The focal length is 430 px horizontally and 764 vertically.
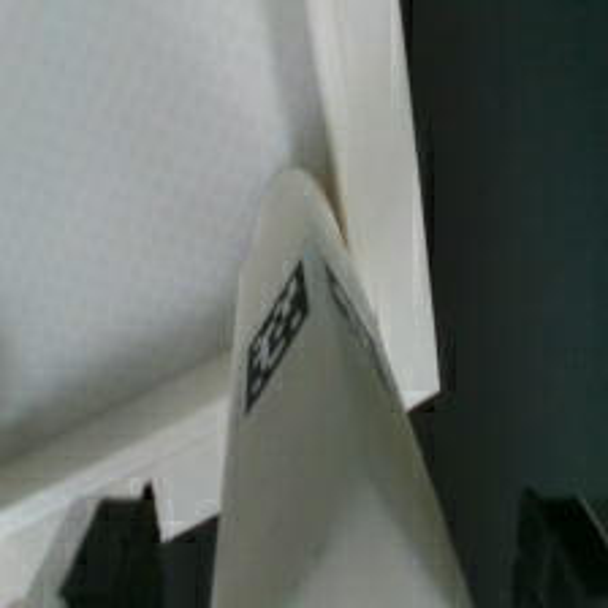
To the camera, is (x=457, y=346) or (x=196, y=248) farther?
(x=457, y=346)

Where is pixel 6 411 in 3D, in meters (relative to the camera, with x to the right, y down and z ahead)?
(-0.129, 0.027, 0.184)

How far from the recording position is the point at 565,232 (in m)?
0.20

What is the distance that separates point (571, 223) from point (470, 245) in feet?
0.15

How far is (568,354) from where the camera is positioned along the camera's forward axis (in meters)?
0.21

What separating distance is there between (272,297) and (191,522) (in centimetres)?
8.7

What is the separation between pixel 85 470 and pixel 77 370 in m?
0.03

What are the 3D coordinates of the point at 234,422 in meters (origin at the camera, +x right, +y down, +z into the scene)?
(-0.017, 0.016, 0.098)

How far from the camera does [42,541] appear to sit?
170 millimetres

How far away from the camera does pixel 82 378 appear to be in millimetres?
185

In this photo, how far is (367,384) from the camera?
3.13 inches

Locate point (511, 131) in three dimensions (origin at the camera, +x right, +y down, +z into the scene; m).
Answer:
(0.086, -0.040, 0.183)

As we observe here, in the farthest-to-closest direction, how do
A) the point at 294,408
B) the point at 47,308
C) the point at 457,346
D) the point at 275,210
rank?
the point at 457,346
the point at 47,308
the point at 275,210
the point at 294,408

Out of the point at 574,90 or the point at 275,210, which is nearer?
the point at 275,210

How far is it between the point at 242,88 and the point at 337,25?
44mm

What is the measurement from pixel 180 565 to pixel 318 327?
16.0 cm

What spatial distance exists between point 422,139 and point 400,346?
51mm

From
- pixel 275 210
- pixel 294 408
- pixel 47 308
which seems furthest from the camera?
pixel 47 308

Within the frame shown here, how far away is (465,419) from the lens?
21.0cm

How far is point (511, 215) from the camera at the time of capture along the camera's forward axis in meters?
0.19

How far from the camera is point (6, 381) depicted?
0.18 meters

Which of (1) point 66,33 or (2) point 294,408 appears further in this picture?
(1) point 66,33

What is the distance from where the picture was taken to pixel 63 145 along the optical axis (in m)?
0.17
